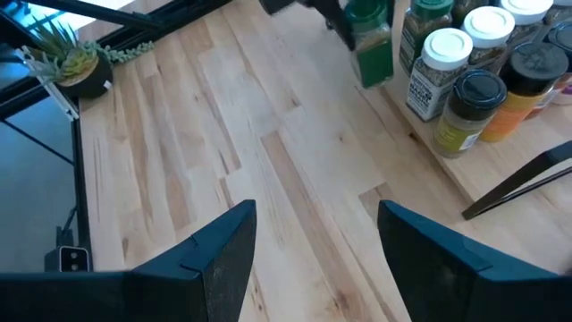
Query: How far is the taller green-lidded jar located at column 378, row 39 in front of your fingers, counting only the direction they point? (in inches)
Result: The taller green-lidded jar located at column 378, row 39 is 9.7 in ahead.
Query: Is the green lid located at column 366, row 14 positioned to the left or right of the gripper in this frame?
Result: Confirmed: right.
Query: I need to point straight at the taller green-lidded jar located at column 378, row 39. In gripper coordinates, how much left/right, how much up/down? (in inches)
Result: Aligning the claw with the taller green-lidded jar located at column 378, row 39 in the gripper's own frame takes 3.3 in to the right and 2.8 in up.
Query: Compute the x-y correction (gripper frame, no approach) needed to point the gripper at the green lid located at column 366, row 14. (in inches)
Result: The in-plane displacement from the gripper axis to the green lid located at column 366, row 14 amounts to 2.6 in to the right and 3.7 in up.
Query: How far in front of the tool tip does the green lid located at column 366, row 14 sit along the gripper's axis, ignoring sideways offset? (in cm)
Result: Something like 23.1 cm.
